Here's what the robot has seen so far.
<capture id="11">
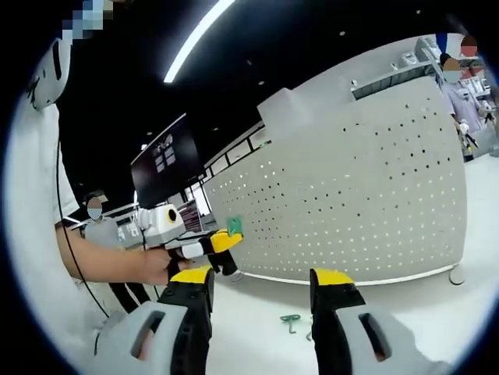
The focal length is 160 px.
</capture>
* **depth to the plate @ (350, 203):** 274 mm
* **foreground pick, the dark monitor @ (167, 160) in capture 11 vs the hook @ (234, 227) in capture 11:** the hook
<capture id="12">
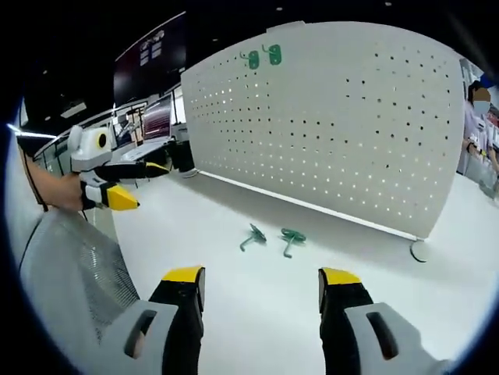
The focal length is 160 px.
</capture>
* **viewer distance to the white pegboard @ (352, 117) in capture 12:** 212 mm
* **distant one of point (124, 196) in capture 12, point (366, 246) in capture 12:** point (366, 246) in capture 12
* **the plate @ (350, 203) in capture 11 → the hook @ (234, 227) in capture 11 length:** 213 mm
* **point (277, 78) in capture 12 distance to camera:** 254 mm
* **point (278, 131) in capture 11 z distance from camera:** 2891 mm
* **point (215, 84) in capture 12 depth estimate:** 346 mm
